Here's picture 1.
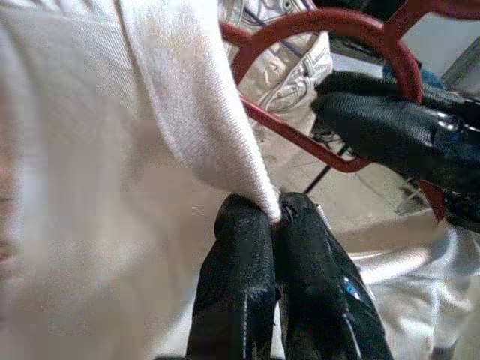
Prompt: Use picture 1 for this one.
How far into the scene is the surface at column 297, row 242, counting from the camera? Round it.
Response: 7 cm.

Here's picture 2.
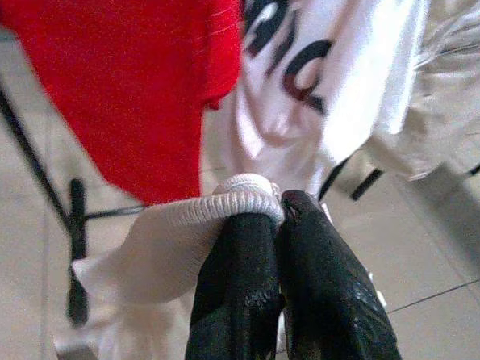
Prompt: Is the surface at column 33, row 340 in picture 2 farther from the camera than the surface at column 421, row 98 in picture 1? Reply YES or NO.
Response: YES.

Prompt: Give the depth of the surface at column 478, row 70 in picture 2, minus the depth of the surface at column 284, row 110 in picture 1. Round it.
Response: -16 cm.

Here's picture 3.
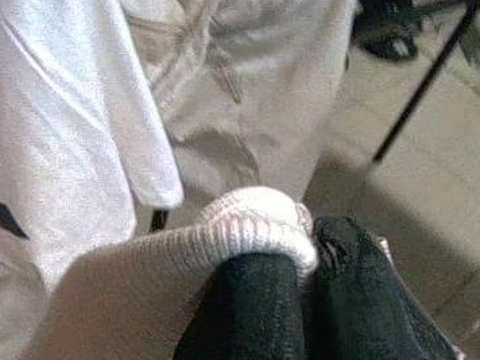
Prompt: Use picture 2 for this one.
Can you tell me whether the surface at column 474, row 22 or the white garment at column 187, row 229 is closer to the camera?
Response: The white garment at column 187, row 229.

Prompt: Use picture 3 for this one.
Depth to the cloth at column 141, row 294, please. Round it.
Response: 9 cm.

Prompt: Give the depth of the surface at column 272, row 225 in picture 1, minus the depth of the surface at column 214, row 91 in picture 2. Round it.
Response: -28 cm.

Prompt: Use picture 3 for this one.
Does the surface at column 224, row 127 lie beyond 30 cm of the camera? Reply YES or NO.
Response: YES.

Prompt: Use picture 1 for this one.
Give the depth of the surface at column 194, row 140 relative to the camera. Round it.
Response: 8 cm.

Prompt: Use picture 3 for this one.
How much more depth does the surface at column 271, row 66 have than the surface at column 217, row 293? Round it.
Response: 40 cm.

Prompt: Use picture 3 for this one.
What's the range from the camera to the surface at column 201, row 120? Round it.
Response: 51 cm.

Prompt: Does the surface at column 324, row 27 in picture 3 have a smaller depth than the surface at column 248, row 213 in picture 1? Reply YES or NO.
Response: NO.

